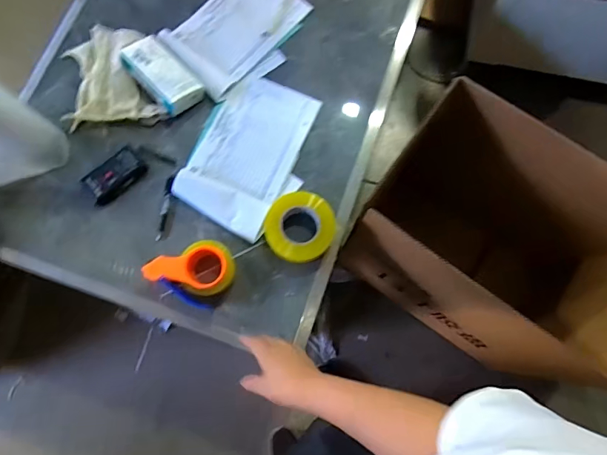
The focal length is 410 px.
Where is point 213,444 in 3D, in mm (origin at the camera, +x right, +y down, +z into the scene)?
(-274, 661, 1255)

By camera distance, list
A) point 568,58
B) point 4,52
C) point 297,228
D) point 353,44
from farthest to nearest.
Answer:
point 4,52, point 568,58, point 353,44, point 297,228

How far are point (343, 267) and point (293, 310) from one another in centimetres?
45.4

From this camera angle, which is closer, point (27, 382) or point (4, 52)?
point (27, 382)

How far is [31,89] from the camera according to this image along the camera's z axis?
932 millimetres

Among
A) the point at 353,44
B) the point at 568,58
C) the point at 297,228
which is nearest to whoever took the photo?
the point at 297,228

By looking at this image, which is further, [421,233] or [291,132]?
[421,233]

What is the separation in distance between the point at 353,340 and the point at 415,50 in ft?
3.553

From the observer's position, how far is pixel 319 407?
464 mm

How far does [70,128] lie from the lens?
0.909 m

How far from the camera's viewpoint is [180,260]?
801mm

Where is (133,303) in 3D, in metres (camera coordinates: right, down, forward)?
(-0.354, 0.158, 0.853)

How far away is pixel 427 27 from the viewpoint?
1.521 m

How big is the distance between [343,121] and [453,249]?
2.196 feet

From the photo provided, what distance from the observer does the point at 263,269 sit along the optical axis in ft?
2.793

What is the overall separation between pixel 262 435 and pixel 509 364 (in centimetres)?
67.2

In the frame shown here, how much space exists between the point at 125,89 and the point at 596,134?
61.54 inches

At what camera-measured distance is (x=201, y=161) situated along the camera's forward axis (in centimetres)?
89.3

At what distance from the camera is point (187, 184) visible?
86.9 centimetres

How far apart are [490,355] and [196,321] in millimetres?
753

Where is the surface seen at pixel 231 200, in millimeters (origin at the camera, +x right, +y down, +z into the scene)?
(-152, -57, 870)

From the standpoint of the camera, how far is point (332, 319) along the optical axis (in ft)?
4.158

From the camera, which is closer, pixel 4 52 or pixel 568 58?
pixel 568 58
